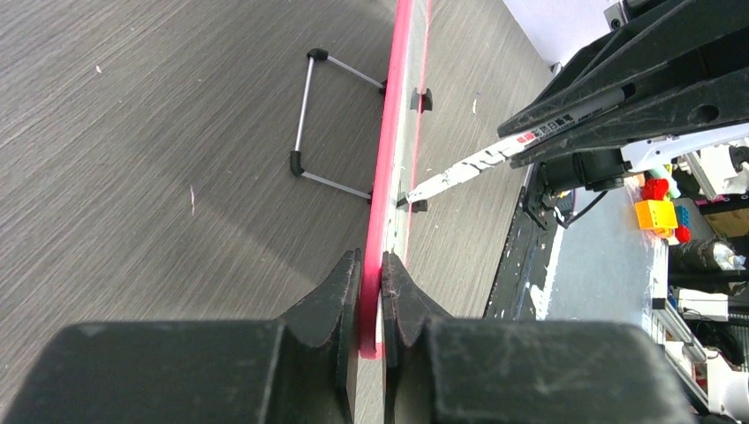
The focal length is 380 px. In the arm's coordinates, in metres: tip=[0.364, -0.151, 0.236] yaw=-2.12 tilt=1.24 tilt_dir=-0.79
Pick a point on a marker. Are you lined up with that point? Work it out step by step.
Marker: pixel (485, 159)
Where the gripper would land, going straight down: (223, 296)
Error right in the picture: about 0.061 m
Error up in the picture: about 0.054 m
Picture right, in the arm's axes = (cos(yaw), sin(yaw)) = (cos(-2.12), sin(-2.12)) = (-0.522, -0.853)
Picture up, in the arm's axes = (-sin(yaw), cos(yaw)) = (0.853, -0.522)
Move = error right * picture right + error up * picture up = 0.061 * (-0.522, -0.853) + 0.054 * (0.853, -0.522) = (0.014, -0.080) m
Goal = tip + move = (0.364, -0.151) + (0.014, -0.080) = (0.378, -0.231) m
Distance to move = sqrt(0.014^2 + (-0.080)^2) = 0.081 m
Lined up (within 0.02 m)? 0.081 >= 0.02, so no
